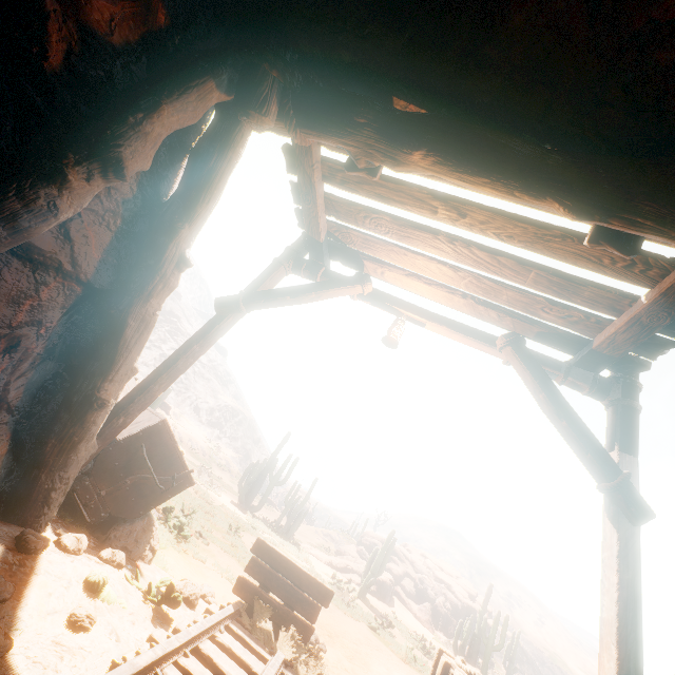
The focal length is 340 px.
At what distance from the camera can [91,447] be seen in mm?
3285

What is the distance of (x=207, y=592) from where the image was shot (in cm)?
465

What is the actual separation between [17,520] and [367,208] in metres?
4.59

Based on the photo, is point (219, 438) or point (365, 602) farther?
point (219, 438)

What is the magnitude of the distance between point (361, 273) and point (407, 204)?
1237mm

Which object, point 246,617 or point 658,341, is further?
point 246,617

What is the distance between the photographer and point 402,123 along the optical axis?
261 cm

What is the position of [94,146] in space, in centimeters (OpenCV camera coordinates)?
(-162, -127, 224)

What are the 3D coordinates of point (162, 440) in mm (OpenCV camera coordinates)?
(-2291, 1350, 4430)

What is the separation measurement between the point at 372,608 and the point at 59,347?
64.6ft

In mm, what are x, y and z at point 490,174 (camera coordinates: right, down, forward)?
(1112, -1181, 2445)

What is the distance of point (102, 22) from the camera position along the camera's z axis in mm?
2160

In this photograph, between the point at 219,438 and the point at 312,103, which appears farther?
the point at 219,438

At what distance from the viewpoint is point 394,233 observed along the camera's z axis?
13.5ft

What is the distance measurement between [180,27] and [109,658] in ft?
14.8

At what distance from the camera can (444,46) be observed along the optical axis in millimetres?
2252

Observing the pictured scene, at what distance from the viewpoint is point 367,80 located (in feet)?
8.97

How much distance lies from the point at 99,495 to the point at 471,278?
5.06m

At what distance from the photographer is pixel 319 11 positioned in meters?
2.38

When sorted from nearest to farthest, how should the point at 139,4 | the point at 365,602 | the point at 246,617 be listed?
1. the point at 139,4
2. the point at 246,617
3. the point at 365,602

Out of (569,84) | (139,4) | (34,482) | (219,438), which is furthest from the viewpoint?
(219,438)

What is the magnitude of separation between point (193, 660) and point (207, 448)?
35473 mm

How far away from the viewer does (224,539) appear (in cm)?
1036
